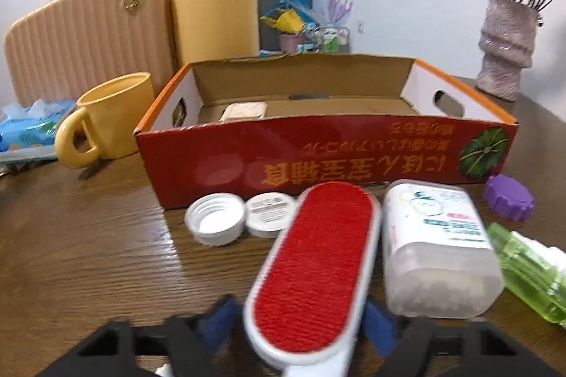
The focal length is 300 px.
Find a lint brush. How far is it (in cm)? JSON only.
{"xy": [317, 269], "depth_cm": 15.0}
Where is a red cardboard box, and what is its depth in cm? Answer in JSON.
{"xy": [341, 162], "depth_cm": 21.8}
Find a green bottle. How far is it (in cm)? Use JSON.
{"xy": [537, 281], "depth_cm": 14.4}
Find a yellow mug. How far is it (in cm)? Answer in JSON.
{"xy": [110, 118], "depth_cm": 25.6}
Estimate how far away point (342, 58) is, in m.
0.362
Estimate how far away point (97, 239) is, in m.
0.203
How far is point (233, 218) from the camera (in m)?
0.198
